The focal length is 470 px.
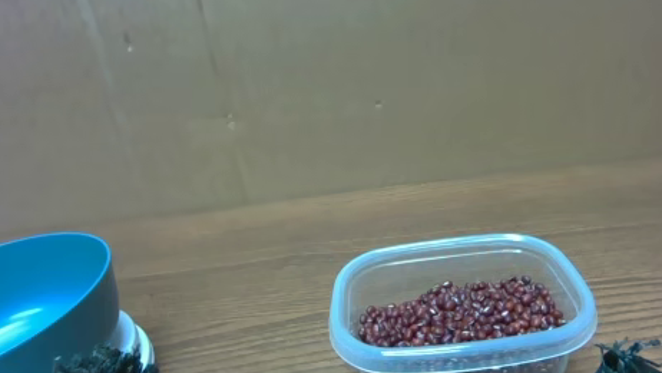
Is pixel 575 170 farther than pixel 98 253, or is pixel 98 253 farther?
pixel 575 170

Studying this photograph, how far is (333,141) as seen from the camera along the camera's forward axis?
0.620m

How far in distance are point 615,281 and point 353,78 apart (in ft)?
1.222

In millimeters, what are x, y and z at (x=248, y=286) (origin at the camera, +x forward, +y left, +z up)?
(464, 80, -99)

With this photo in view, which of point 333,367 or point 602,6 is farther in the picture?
point 602,6

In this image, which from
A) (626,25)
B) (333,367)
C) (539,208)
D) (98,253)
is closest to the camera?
(333,367)

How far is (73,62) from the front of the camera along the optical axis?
0.604 meters

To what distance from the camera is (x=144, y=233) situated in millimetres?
625

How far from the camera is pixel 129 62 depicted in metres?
0.599

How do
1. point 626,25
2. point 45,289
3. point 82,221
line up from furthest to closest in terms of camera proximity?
point 82,221, point 626,25, point 45,289

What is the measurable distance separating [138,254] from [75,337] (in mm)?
285

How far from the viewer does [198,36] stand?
1.908 feet

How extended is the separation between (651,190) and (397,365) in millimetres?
428

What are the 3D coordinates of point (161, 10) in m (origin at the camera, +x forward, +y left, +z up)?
(0.573, 0.198, 0.206)

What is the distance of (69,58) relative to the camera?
0.602m

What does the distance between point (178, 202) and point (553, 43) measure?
1.762 ft

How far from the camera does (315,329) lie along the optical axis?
0.386 m

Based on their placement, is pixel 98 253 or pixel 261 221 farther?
pixel 261 221

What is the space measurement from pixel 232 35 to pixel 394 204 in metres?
0.283

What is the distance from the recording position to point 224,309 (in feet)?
1.430

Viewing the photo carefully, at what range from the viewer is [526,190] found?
55.4cm

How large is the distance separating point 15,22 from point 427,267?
0.569 m

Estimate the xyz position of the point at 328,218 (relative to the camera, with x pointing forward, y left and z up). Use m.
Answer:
(0.574, 0.001, -0.040)
